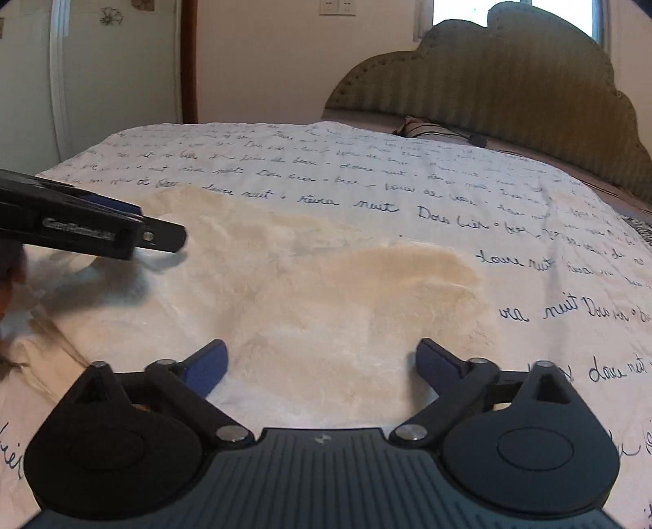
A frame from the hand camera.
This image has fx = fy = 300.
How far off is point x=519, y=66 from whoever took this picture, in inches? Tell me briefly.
In this image, the depth of point x=519, y=66 is roughly 38.2 in.
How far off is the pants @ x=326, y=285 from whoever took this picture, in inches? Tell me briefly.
In this image, the depth of the pants @ x=326, y=285 is roughly 7.7 in.
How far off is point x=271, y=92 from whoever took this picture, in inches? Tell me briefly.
In this image, the depth of point x=271, y=92 is roughly 52.3 in.
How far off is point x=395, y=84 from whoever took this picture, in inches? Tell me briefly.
In this image, the depth of point x=395, y=84 is roughly 46.4 in.
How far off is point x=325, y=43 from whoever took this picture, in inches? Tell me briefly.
In this image, the depth of point x=325, y=43 is roughly 45.1 in.
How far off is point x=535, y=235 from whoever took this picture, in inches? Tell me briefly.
In this image, the depth of point x=535, y=235 is roughly 11.9 in.
